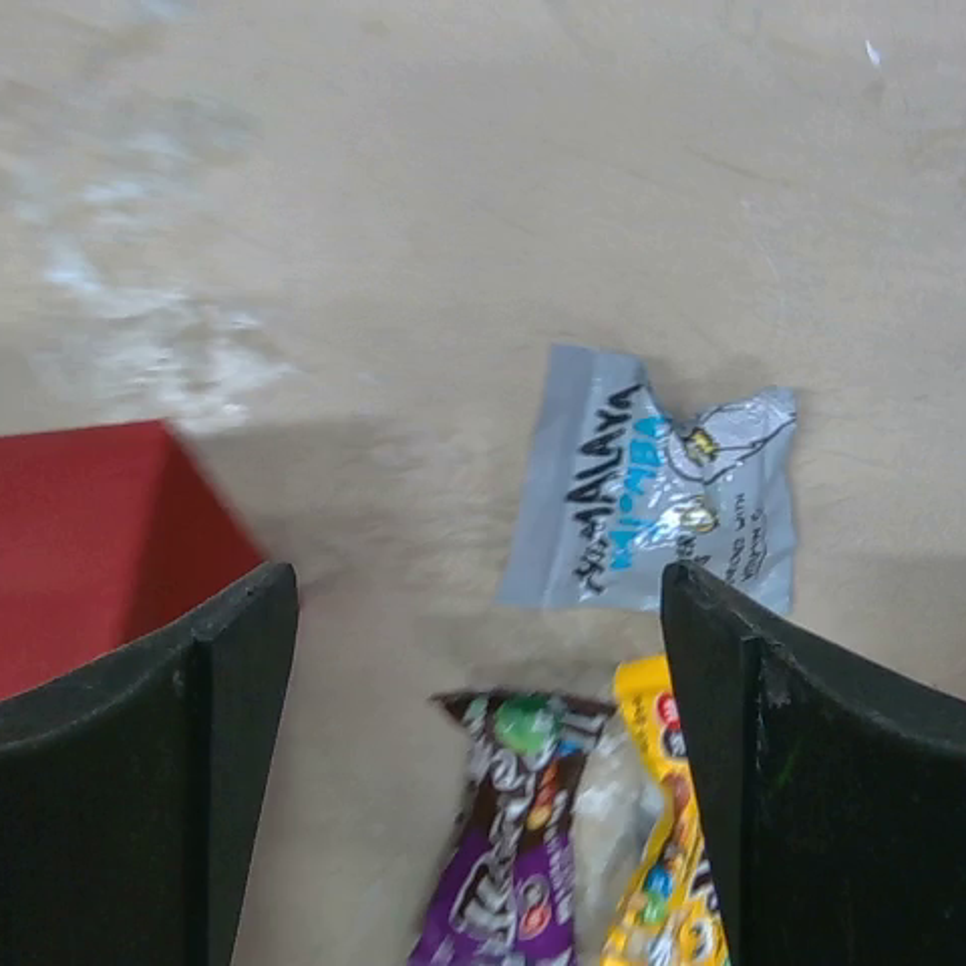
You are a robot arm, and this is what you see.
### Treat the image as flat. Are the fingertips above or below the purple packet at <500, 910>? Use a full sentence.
In the image, the fingertips are above the purple packet at <500, 910>.

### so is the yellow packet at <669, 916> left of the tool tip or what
no

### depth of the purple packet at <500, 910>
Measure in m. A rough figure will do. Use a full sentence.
In this image, the depth of the purple packet at <500, 910> is roughly 0.26 m.

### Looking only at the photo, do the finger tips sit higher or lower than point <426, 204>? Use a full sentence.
In the photo, the finger tips appear lower than point <426, 204>.

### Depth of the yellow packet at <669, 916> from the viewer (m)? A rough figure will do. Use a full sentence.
In this image, the depth of the yellow packet at <669, 916> is roughly 0.26 m.

